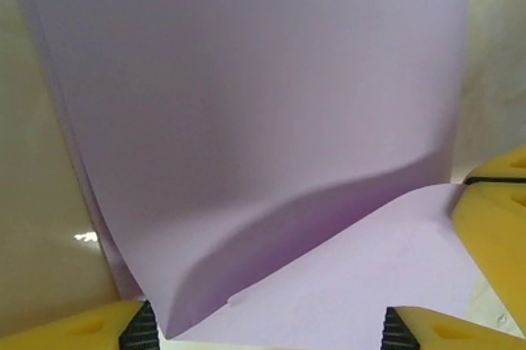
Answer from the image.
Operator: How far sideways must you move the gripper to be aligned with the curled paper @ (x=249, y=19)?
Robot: left 4 mm
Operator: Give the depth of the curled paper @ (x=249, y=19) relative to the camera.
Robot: 92 mm
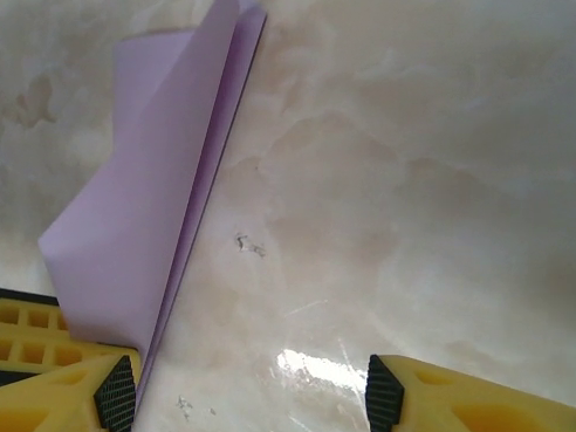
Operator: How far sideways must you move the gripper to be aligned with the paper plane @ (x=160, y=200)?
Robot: left 30 mm
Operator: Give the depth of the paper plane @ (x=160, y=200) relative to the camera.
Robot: 155 mm
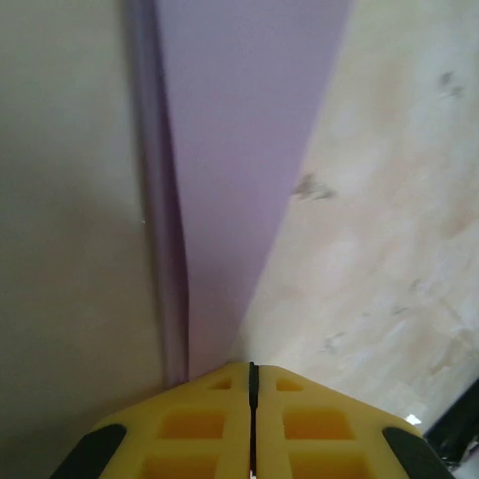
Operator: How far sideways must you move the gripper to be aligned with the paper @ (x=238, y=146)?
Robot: left 3 mm
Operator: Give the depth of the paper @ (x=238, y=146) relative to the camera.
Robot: 68 mm
